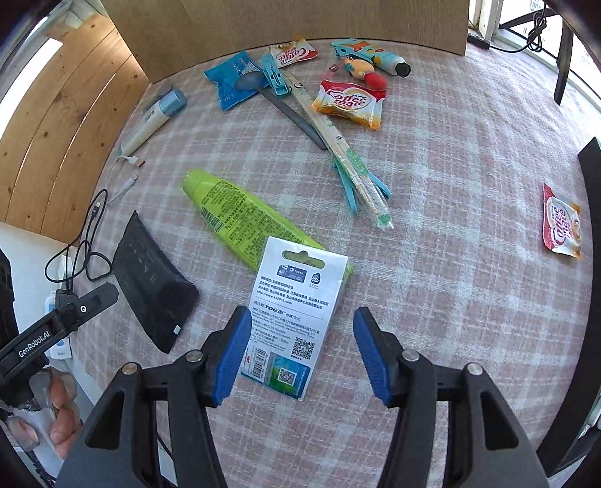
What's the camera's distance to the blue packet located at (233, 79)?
8.9 in.

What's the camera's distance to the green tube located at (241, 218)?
6.6 in.

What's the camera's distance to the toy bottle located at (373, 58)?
6.7 in.

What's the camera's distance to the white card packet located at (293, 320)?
5.5 in.

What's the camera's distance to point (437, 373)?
2.5 in.

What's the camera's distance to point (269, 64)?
7.2 in.

